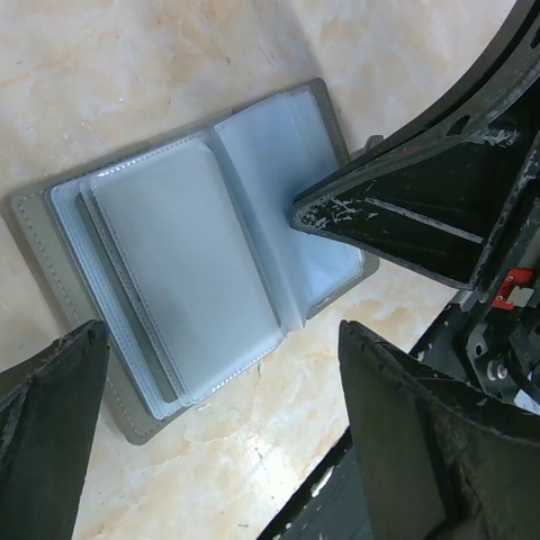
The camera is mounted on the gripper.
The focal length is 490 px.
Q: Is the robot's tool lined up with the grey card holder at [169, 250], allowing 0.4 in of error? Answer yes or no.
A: No
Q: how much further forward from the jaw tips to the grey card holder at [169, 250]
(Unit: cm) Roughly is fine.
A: 4
